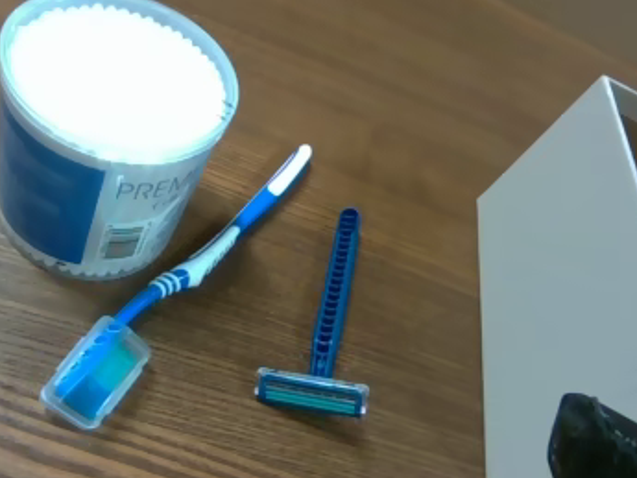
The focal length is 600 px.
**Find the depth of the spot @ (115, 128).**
0.183 metres.

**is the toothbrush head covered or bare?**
it's covered by a clear plastic cap.

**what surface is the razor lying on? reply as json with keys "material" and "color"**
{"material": "wood", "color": "brown"}

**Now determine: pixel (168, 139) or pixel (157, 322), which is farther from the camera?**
Pixel (157, 322).

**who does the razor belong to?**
can't tell from the photo

